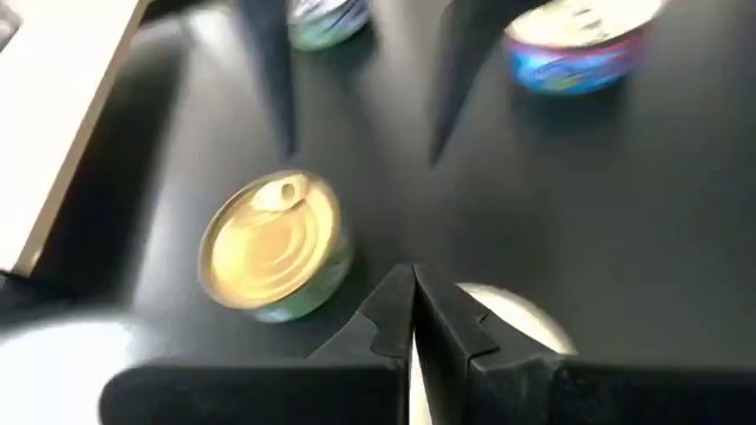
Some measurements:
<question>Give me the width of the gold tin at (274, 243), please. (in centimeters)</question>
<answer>9.2 cm</answer>
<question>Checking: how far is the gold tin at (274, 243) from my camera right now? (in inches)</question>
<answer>8.6 in</answer>
